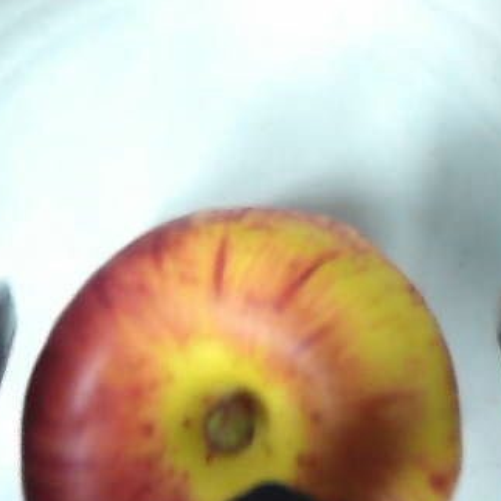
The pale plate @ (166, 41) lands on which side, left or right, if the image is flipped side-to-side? Right.
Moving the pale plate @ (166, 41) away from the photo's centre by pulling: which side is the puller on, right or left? Left.
